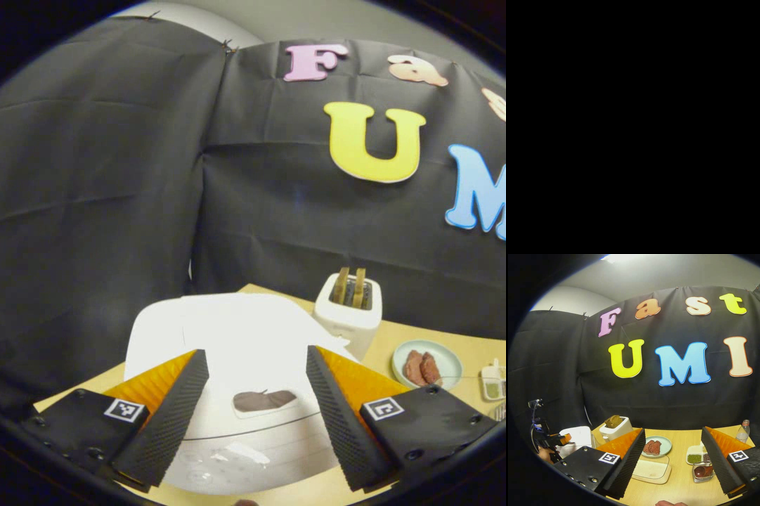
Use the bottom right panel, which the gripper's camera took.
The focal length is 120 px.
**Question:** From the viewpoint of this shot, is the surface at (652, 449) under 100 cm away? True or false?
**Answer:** true

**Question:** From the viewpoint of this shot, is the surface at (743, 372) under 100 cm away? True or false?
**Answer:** true

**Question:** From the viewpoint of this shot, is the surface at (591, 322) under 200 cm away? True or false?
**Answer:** true

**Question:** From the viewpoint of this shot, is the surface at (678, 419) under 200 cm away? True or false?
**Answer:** true

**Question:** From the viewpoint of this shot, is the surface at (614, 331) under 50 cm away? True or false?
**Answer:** false

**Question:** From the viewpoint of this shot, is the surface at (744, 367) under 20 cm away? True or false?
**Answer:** false

